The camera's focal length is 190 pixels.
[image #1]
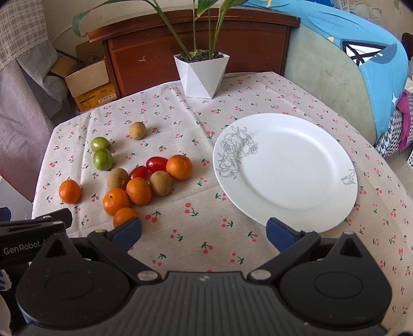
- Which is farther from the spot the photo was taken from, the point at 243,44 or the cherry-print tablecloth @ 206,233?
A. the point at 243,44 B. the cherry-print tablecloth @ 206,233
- A. the point at 243,44
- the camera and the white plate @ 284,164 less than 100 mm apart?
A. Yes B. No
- B. No
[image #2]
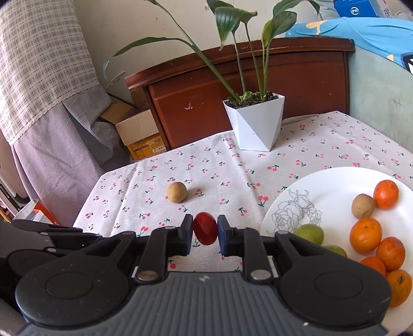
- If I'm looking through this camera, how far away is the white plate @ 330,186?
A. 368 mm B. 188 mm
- B. 188 mm
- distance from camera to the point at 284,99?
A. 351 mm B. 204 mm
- A. 351 mm
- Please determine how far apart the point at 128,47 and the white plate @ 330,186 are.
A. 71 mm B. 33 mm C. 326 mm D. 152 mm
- C. 326 mm
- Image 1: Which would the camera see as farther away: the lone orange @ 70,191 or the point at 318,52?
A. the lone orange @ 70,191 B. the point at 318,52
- B. the point at 318,52
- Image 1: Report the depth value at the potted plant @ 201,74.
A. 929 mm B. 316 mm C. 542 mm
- B. 316 mm
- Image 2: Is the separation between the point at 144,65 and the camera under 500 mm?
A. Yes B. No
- B. No
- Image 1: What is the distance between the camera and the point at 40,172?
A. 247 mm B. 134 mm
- A. 247 mm
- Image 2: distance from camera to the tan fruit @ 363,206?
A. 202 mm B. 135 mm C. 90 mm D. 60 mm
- B. 135 mm
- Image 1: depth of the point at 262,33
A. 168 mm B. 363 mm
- B. 363 mm
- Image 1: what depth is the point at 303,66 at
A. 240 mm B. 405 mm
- B. 405 mm
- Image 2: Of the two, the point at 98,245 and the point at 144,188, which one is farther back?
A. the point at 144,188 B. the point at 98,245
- A. the point at 144,188
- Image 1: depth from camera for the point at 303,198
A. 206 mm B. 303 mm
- A. 206 mm
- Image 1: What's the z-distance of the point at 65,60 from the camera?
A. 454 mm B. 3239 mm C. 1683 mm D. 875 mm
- A. 454 mm
